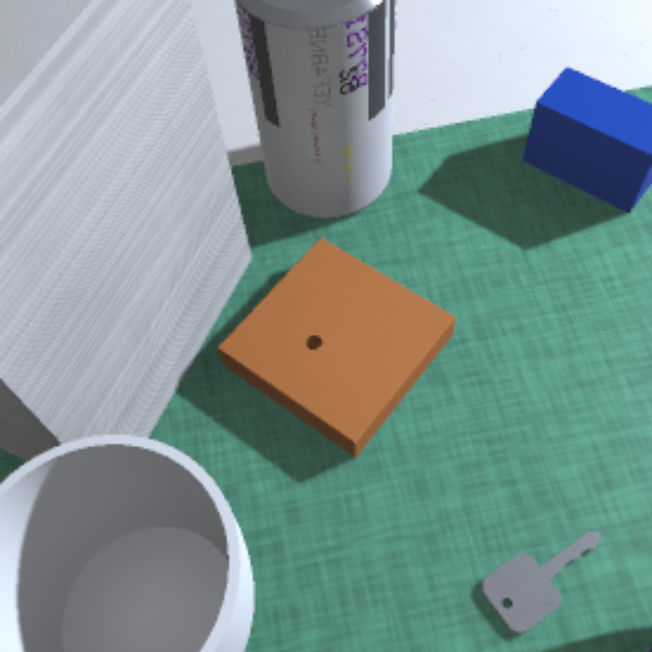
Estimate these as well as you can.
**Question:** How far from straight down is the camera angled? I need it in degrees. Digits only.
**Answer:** 31

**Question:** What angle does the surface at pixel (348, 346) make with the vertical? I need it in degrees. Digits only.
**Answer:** 90

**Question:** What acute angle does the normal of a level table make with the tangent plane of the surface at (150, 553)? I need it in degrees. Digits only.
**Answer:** 90

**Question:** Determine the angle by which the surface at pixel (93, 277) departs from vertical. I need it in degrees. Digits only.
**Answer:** 0

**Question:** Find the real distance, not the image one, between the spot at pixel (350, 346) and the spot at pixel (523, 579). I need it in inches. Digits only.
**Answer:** 5

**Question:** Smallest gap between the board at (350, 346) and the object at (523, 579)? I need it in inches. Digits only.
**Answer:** 3

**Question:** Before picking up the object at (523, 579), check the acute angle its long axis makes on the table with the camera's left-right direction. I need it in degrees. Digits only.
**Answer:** 33

